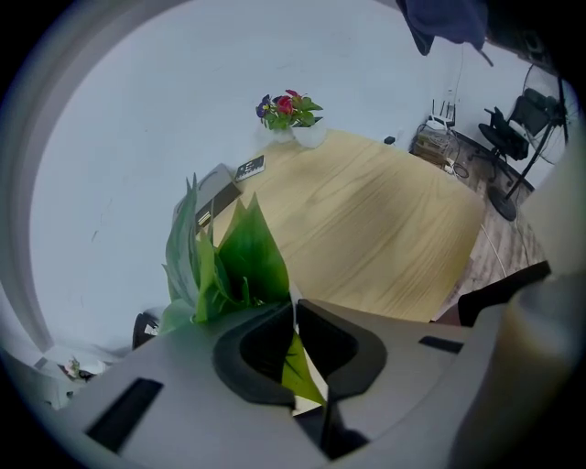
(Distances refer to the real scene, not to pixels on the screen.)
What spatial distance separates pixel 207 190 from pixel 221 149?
0.507 ft

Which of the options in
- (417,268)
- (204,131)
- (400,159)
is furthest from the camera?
(204,131)

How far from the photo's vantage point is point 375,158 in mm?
264

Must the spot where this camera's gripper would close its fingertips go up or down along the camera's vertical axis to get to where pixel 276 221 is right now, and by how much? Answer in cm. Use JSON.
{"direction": "up", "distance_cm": 8.0}

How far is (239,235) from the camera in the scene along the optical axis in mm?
106

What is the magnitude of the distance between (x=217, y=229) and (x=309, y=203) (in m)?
0.237

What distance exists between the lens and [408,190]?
0.676ft

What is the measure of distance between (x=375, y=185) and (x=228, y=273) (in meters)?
0.277

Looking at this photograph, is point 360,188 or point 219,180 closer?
point 360,188

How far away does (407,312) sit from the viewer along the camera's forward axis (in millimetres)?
136

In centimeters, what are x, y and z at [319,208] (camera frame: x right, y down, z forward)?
(4.8, -4.9, 25.2)

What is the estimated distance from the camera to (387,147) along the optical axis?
0.268 metres

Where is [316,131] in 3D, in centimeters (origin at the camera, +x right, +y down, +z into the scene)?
(6.0, -26.6, 30.6)

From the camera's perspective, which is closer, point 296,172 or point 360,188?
point 360,188

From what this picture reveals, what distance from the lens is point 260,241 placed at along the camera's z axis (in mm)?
108

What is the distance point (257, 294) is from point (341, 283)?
12.5 centimetres

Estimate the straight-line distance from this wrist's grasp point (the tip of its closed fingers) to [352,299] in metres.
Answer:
0.099

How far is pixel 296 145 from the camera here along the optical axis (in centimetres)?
38.1

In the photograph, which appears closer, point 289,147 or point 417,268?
point 417,268

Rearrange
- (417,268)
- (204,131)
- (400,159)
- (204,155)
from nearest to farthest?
(417,268), (400,159), (204,131), (204,155)

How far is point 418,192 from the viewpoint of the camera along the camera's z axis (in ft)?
0.645

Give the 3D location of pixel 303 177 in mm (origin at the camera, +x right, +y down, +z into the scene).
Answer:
(24, -131, 303)

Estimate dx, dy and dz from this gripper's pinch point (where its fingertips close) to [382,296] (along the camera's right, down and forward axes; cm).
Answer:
(11.1, 3.0, 4.8)

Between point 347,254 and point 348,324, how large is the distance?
0.479 ft

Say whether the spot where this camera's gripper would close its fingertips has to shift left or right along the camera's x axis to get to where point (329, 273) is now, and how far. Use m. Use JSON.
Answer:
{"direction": "right", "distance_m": 0.045}

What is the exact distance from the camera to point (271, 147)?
0.425 m

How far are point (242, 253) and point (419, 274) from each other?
0.741 feet
